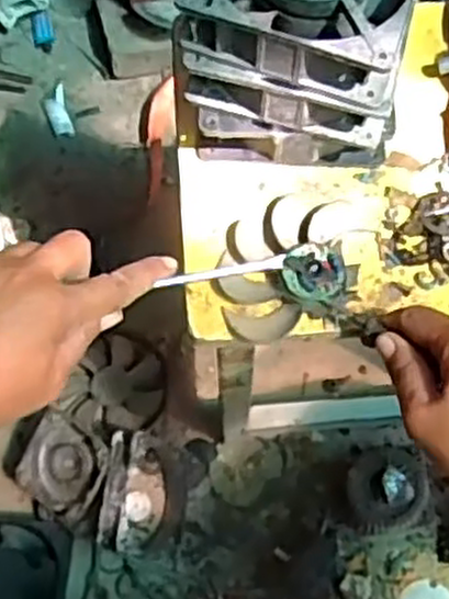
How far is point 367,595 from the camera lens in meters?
0.852

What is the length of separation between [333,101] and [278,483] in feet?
1.716

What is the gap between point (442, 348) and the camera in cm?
43.3

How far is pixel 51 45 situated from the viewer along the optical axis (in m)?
1.079

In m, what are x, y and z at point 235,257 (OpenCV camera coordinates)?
(0.007, -0.026, 0.512)

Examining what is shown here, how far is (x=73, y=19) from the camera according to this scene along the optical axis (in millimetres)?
1081

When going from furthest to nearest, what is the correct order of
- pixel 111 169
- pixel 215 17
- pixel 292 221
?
pixel 111 169
pixel 292 221
pixel 215 17

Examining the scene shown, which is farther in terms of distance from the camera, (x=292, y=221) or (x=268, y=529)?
(x=268, y=529)

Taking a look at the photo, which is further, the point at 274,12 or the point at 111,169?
the point at 111,169

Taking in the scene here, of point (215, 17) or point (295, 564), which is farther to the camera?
point (295, 564)

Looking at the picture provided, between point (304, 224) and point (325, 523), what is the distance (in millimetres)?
453

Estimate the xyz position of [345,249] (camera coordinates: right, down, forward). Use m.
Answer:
(0.073, -0.030, 0.511)

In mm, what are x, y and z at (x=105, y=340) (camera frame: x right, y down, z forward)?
(-128, 44, 933)

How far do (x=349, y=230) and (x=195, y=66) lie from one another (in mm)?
136

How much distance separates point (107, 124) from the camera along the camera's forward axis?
1046mm

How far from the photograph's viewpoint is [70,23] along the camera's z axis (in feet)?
3.546

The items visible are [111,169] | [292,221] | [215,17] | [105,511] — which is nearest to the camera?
[215,17]

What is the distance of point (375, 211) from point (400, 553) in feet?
1.544

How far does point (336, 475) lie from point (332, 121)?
0.479m

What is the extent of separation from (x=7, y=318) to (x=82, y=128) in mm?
673

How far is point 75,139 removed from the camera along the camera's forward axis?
1.041 meters

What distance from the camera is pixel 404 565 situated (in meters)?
0.862

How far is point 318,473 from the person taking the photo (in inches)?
34.76
